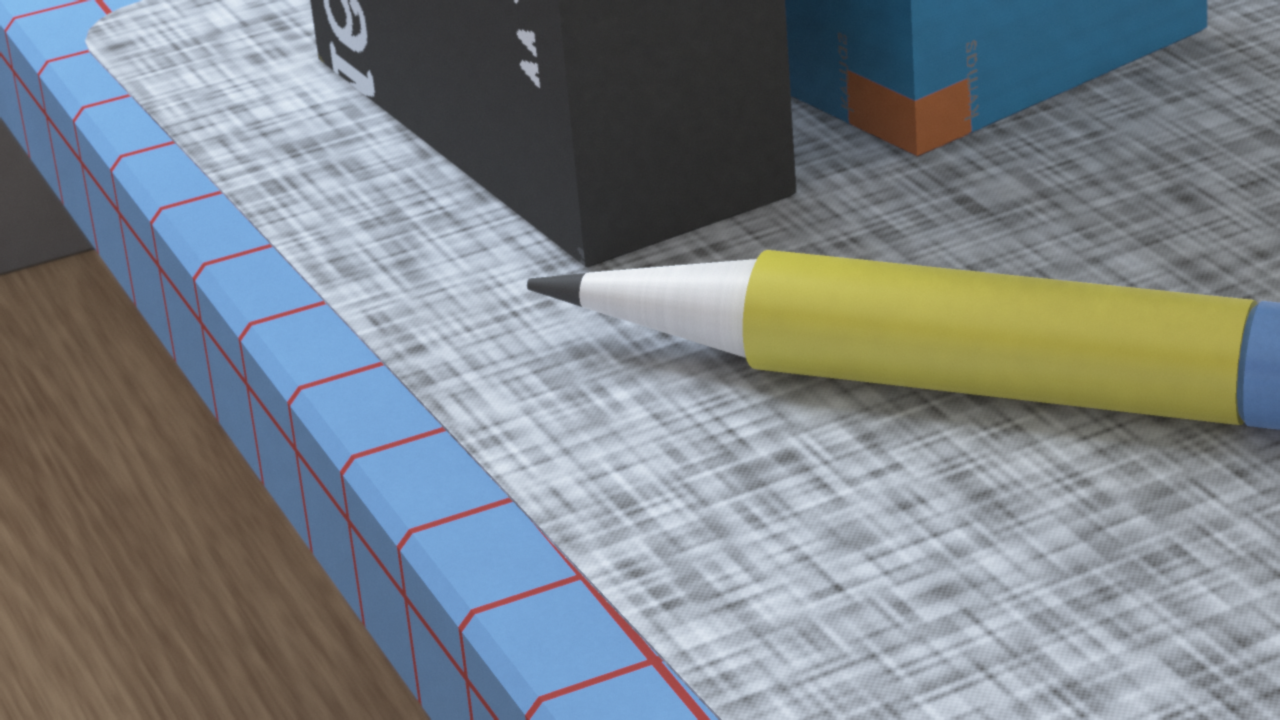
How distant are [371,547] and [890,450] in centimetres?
7.2

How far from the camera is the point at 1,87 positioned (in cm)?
60.9

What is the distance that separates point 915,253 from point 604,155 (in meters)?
0.05

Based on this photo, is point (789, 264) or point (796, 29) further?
point (796, 29)

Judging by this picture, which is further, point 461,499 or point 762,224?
point 762,224

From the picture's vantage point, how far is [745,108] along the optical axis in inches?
19.43

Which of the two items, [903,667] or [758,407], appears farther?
[758,407]

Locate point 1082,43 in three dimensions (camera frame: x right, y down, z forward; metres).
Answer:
(0.071, -0.051, 0.527)

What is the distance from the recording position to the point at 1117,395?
1.435ft

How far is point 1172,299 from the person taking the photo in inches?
17.19

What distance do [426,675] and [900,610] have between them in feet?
0.23

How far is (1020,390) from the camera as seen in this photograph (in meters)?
0.44

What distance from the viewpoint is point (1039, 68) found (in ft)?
1.71

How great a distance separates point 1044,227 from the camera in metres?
0.49

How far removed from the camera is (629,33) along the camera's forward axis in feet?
1.56

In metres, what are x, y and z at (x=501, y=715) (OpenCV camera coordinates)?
(-0.017, 0.044, 0.411)

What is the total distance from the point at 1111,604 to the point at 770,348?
0.07 metres
